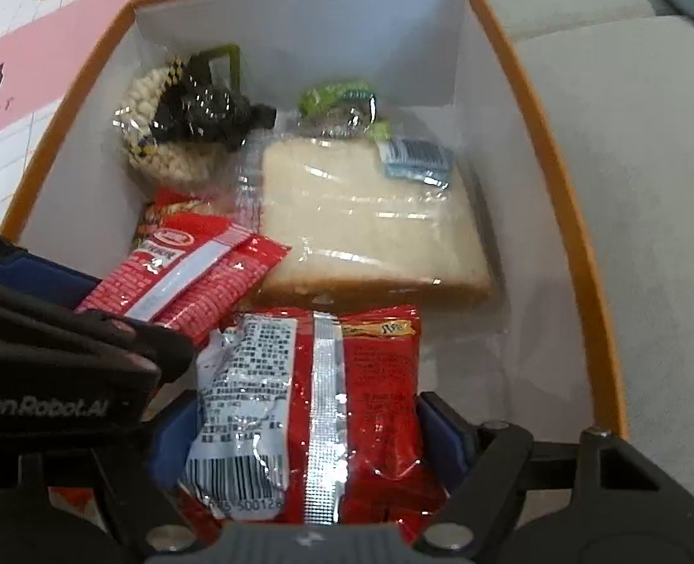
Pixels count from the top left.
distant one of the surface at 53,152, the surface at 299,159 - the surface at 299,159
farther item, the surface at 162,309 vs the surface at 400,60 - the surface at 400,60
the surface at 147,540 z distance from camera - 0.05 meters
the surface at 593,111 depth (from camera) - 0.32 meters
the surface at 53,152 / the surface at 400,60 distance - 0.22 meters
